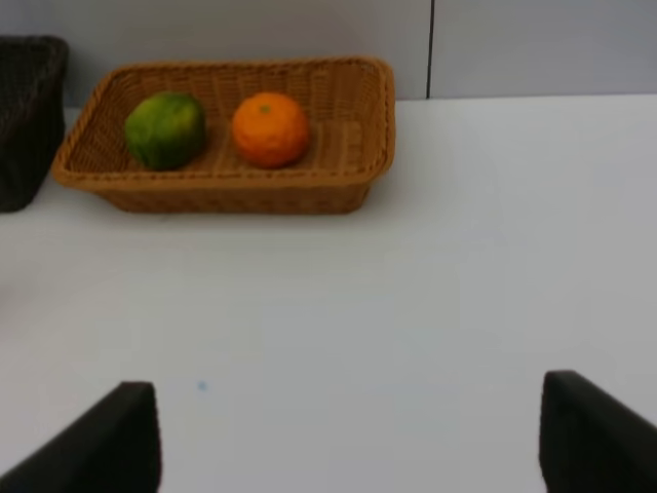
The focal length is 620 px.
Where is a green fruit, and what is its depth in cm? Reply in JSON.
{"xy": [164, 129], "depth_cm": 56.7}
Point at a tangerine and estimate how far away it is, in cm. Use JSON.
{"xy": [270, 127], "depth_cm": 56.4}
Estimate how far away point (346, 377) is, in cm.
44.0
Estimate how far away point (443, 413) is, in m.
0.42
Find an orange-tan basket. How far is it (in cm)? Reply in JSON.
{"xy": [82, 165], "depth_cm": 56.1}
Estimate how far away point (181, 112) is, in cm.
57.7
